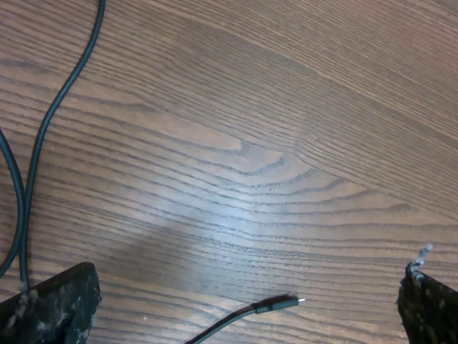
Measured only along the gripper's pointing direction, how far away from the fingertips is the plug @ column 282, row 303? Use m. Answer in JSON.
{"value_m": 0.103}
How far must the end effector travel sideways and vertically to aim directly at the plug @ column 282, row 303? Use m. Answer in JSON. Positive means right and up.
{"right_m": 0.024, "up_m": -0.127}
